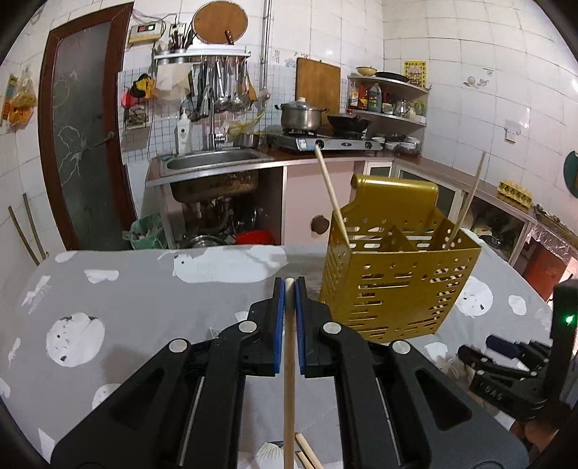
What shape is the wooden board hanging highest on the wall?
It is round.
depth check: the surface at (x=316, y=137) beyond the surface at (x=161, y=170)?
Yes
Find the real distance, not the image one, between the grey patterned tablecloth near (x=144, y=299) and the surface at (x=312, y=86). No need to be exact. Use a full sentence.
Going straight from the grey patterned tablecloth near (x=144, y=299) to the surface at (x=312, y=86) covers 171 centimeters.
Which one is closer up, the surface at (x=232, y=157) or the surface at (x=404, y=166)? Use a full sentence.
Between the surface at (x=232, y=157) and the surface at (x=404, y=166), the one closer to the camera is the surface at (x=232, y=157).
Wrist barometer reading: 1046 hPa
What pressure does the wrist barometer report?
1046 hPa
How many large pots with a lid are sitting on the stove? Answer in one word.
One
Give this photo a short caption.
A cluttered kitchen with white tiled walls
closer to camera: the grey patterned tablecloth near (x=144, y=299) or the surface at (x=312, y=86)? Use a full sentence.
In the comparison between the grey patterned tablecloth near (x=144, y=299) and the surface at (x=312, y=86), the closer to the camera is the grey patterned tablecloth near (x=144, y=299).
